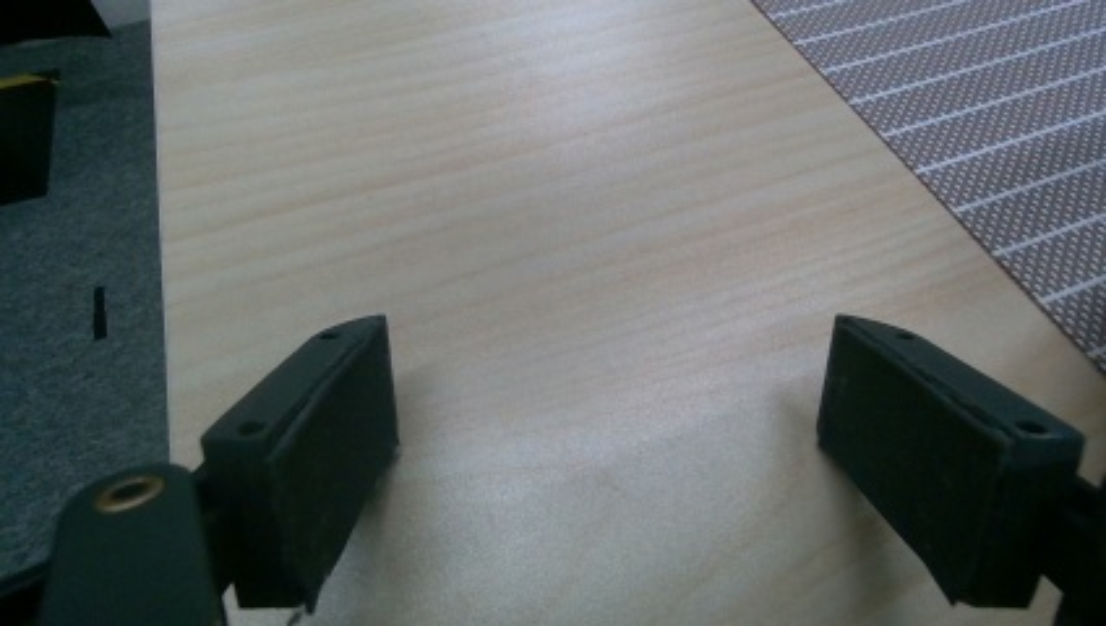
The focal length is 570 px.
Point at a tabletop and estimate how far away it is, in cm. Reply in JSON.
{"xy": [523, 196], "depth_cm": 13.0}
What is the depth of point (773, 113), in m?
0.144
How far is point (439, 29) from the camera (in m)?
0.160
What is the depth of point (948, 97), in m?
0.147
